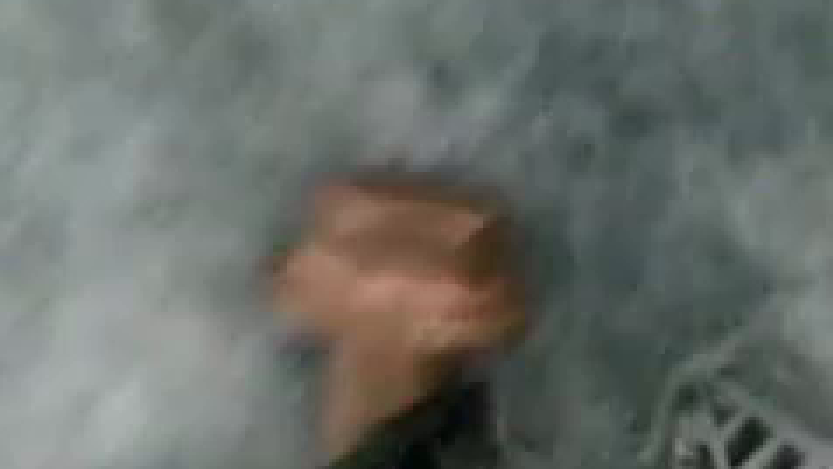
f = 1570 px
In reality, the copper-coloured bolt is 1.6 cm wide.
